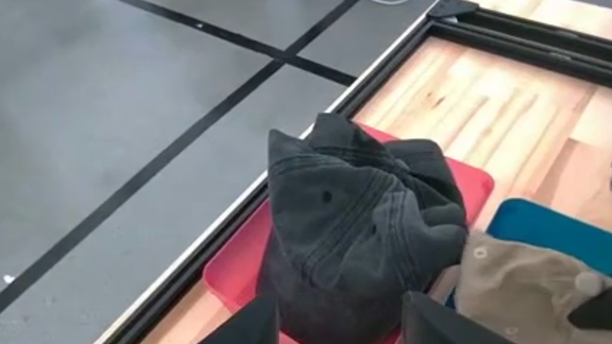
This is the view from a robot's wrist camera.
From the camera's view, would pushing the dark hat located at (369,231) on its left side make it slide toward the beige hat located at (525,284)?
yes

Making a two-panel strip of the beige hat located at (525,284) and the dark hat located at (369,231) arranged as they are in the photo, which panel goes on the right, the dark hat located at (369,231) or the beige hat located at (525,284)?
the beige hat

